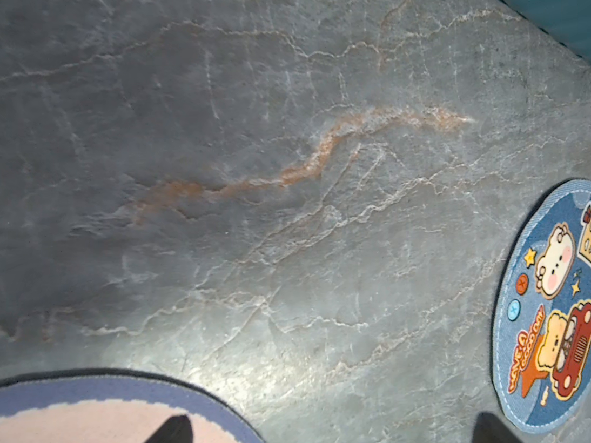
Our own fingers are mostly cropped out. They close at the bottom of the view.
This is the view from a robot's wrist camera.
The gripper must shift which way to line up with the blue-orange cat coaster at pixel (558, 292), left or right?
Right, that's it.
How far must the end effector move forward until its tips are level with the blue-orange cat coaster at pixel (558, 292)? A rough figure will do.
Approximately 16 centimeters.
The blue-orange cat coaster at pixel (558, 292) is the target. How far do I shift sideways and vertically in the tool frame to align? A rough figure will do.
It's 17 centimeters right and 7 centimeters down.
